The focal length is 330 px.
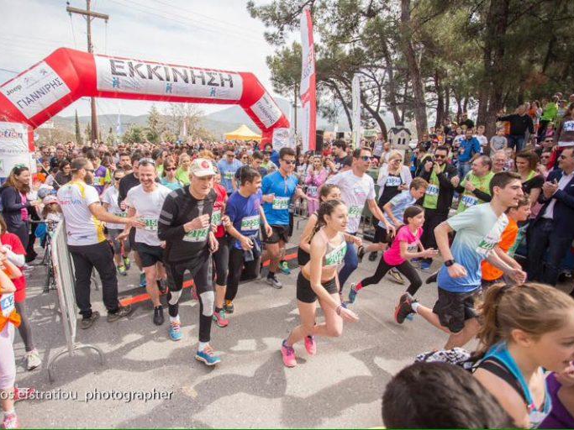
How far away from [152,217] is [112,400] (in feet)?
6.47

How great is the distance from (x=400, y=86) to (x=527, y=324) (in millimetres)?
25019

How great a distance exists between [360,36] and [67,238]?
16.6m

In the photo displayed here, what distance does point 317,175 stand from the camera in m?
8.41

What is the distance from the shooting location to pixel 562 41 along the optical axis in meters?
9.74

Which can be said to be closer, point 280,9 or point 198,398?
point 198,398

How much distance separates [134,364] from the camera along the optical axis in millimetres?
3186

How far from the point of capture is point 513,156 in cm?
939

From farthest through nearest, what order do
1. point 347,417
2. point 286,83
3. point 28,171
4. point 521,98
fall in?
point 286,83 → point 521,98 → point 28,171 → point 347,417

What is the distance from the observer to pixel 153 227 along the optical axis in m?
3.95

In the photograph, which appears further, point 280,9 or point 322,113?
point 322,113

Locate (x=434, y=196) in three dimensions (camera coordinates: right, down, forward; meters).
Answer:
(2.56, -0.33, 5.87)

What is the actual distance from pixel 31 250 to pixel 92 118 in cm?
1861

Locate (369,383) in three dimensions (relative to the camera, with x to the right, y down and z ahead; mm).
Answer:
(750, 1543, 3057)

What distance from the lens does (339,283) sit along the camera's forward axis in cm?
434

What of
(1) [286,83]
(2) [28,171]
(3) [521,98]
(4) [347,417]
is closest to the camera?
(4) [347,417]

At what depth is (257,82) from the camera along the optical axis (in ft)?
36.4

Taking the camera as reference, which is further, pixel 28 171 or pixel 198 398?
pixel 28 171

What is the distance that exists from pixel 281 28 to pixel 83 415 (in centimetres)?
1804

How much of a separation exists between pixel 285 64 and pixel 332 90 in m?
4.14

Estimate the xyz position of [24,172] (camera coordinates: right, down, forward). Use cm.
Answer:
(-402, -65, 490)

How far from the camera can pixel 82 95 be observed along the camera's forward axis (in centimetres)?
821

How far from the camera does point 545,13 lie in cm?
843
